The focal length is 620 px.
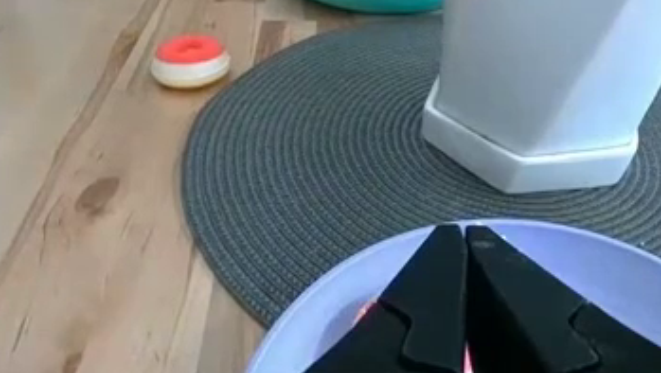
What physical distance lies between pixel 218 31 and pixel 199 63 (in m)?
0.09

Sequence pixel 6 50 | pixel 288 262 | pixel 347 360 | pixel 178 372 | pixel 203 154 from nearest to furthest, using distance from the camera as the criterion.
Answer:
1. pixel 347 360
2. pixel 178 372
3. pixel 288 262
4. pixel 203 154
5. pixel 6 50

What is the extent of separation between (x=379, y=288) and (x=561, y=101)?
12.2 centimetres

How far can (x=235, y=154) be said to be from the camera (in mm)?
354

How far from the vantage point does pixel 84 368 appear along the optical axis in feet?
0.81

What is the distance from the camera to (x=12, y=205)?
12.76 inches

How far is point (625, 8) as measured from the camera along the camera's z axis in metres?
0.24

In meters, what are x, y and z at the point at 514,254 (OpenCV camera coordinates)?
(0.027, 0.010, 0.090)

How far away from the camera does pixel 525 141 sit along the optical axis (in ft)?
0.99

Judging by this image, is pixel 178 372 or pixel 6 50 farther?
pixel 6 50

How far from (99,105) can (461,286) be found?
36.7 cm

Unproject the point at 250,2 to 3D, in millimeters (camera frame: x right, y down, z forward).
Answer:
(-68, -160, 539)

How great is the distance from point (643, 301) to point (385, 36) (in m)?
0.30

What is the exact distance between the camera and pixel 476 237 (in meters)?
0.10

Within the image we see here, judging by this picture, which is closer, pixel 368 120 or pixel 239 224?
pixel 239 224

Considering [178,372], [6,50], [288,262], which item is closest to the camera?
[178,372]

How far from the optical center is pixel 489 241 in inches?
3.79

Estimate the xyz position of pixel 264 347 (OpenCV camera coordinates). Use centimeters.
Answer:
(-2.2, 5.4, 21.7)

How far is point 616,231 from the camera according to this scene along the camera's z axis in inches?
11.55

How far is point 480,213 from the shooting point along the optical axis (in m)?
0.31

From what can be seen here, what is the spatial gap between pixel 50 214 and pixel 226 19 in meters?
0.25

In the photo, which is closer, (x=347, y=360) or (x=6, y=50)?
(x=347, y=360)

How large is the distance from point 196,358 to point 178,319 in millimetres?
23
